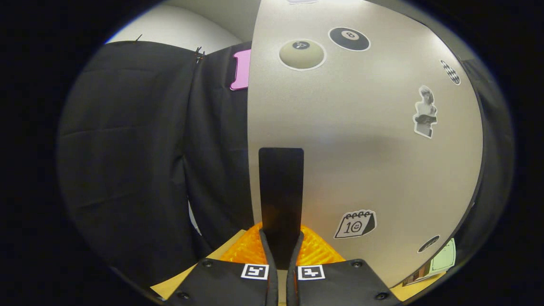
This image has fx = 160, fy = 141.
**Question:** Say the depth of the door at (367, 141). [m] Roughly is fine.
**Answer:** 0.13 m

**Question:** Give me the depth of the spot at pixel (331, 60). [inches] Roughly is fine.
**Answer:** 5 in

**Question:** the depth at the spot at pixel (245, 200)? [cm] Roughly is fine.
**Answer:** 94 cm

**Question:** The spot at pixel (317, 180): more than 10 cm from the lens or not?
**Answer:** yes

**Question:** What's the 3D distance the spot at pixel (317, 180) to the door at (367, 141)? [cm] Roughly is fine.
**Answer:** 7 cm

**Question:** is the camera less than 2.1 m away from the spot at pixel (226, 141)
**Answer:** yes

